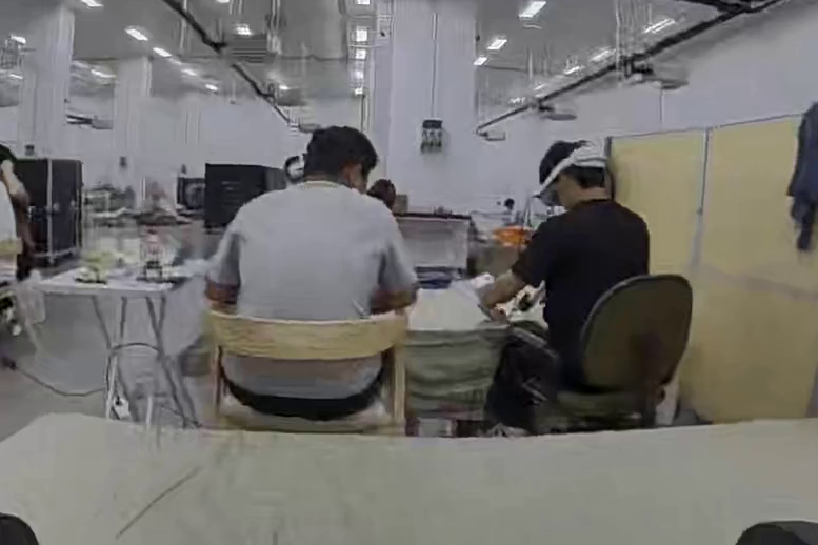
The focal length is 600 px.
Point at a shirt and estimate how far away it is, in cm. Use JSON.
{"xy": [589, 248], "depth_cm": 184.1}
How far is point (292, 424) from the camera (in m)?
1.458
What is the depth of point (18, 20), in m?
6.837
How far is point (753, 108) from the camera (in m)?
7.367
